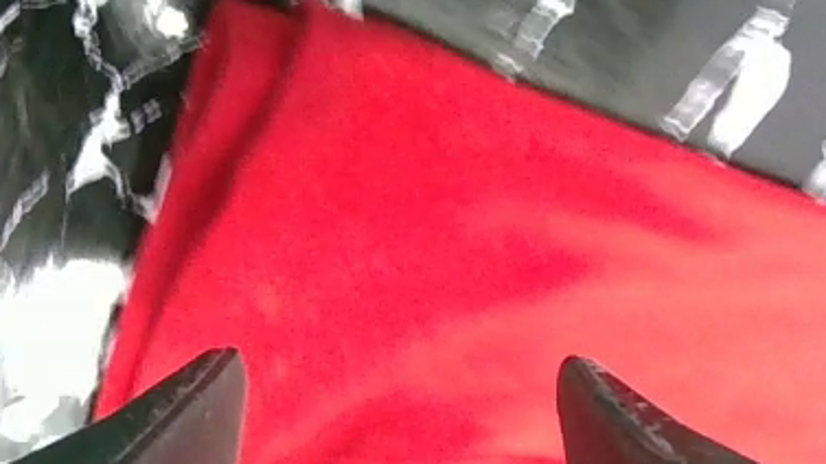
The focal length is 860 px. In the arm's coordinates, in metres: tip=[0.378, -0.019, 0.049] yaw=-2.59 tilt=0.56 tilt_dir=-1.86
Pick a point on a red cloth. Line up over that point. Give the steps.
Red cloth: pixel (395, 224)
Spot straight below the gripper: (332, 286)
Gap right in the image ≈ 0.014 m
Gap up in the image ≈ 0.011 m
Image right, in the arm's axes = (cos(yaw), sin(yaw)) = (cos(-2.59), sin(-2.59)) = (-0.852, -0.524)
Image up, in the arm's axes = (-sin(yaw), cos(yaw)) = (0.524, -0.852)
Move = gap right × image right + gap up × image up = 0.014 × (-0.852, -0.524) + 0.011 × (0.524, -0.852) = (-0.006, -0.017) m
Target = tip + move = (0.378, -0.019) + (-0.006, -0.017) = (0.372, -0.036) m
Length of the move = √((-0.006)² + (-0.017)²) = 0.018 m
Already lined up (within 0.02 m)? 0.018 < 0.02, so yes
